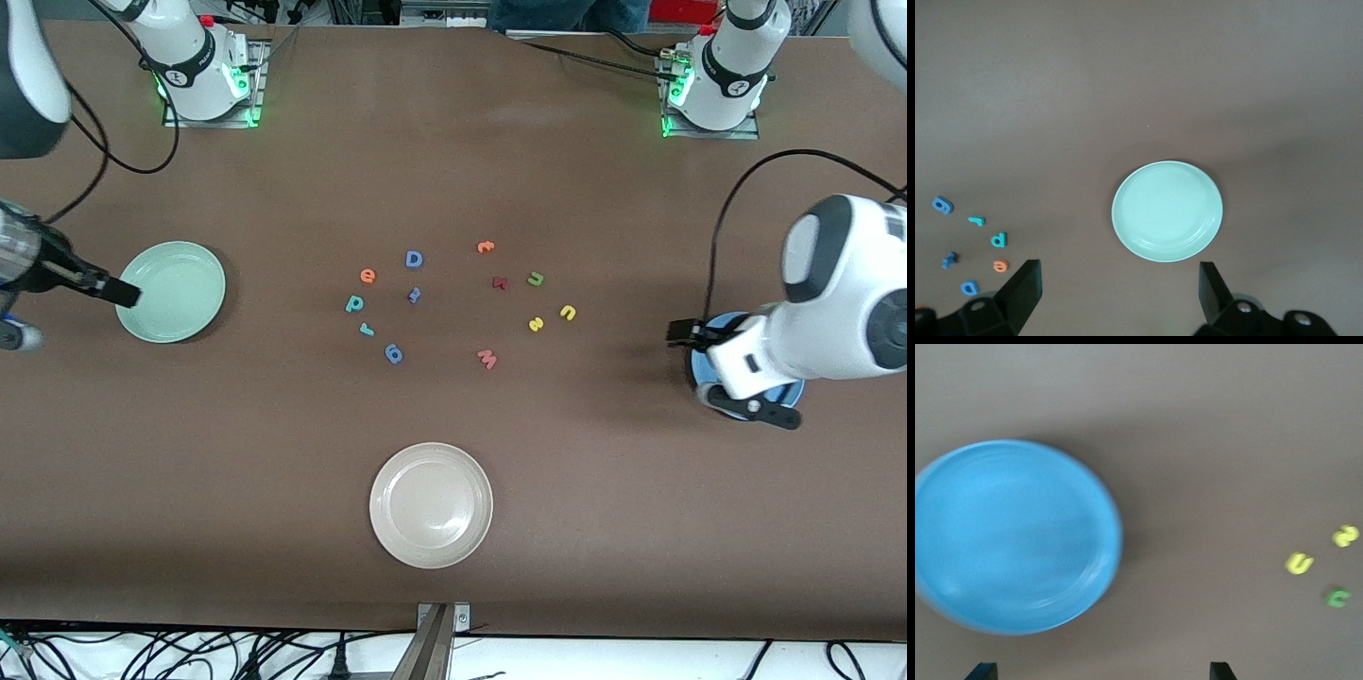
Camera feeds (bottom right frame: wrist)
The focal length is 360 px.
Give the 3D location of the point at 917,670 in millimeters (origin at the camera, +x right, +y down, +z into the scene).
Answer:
(-249, 177, 382)

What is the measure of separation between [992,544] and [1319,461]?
1.158 feet

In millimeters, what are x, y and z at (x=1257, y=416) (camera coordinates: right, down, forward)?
(118, -94, 366)

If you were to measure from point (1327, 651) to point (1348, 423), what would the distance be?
0.312 meters

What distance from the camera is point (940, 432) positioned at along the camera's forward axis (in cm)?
31.3

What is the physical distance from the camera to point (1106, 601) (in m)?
0.401

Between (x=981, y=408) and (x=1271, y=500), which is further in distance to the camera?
(x=1271, y=500)

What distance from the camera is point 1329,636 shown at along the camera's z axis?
48.9 centimetres

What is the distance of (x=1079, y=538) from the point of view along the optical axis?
0.359 metres

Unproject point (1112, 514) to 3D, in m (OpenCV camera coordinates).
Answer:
(-0.026, 0.002, 0.342)

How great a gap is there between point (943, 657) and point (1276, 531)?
0.402 meters

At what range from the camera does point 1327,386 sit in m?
0.371

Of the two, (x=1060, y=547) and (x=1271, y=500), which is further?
(x=1271, y=500)

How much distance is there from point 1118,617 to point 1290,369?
0.314 meters

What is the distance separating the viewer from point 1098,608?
0.402 m

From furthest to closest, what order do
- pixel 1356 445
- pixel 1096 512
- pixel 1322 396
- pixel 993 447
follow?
pixel 1356 445 > pixel 1322 396 > pixel 1096 512 > pixel 993 447

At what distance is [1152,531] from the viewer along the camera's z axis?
384mm

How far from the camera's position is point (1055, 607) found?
374mm

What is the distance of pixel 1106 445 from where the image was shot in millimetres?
345

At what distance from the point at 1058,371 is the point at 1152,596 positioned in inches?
9.94

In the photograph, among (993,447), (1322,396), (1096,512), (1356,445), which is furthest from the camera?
(1356,445)

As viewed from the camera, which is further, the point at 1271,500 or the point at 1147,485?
the point at 1271,500

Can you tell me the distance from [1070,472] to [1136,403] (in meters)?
0.089
